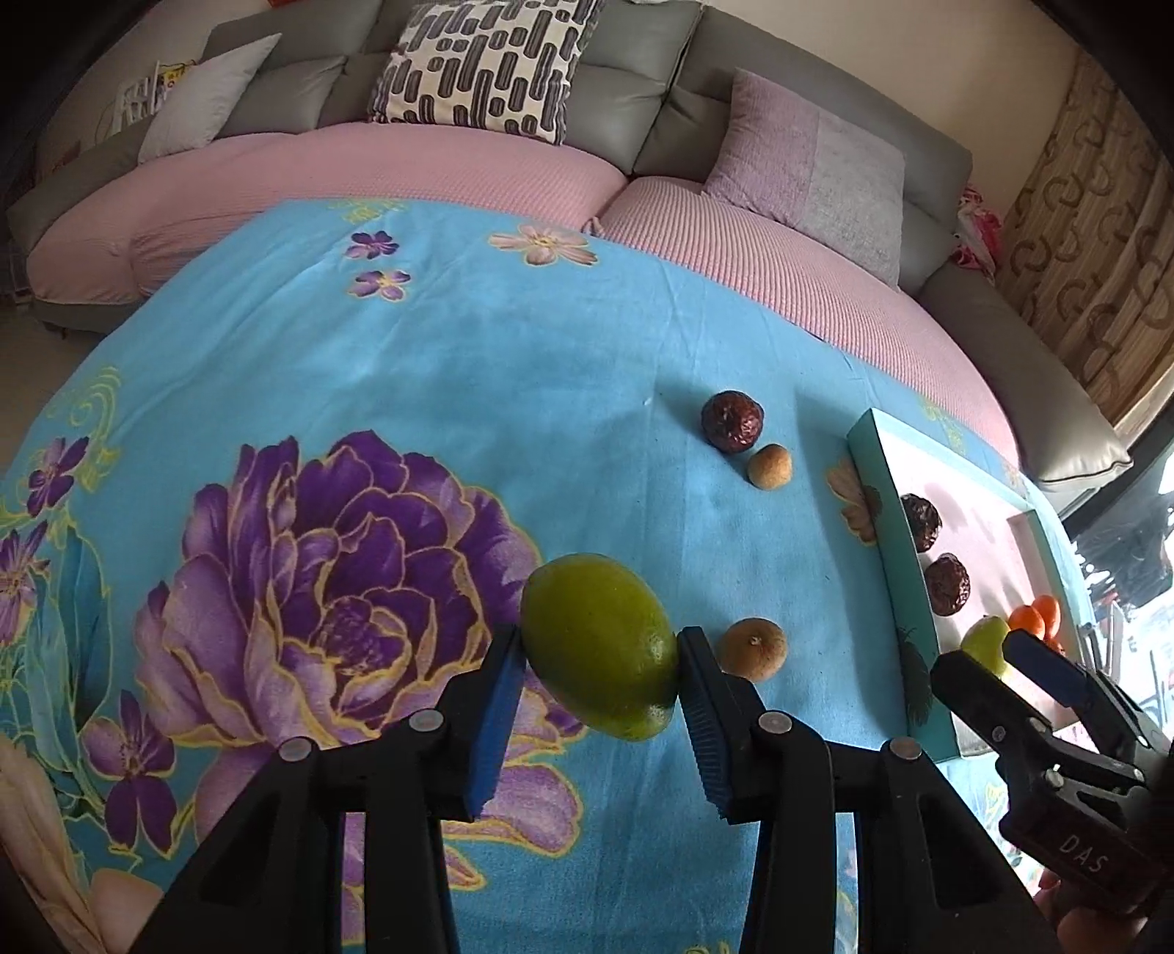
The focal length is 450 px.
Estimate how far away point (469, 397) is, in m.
0.202
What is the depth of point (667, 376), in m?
0.254
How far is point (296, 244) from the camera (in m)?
0.235
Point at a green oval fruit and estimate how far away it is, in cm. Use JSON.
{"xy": [588, 624], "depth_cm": 10.1}
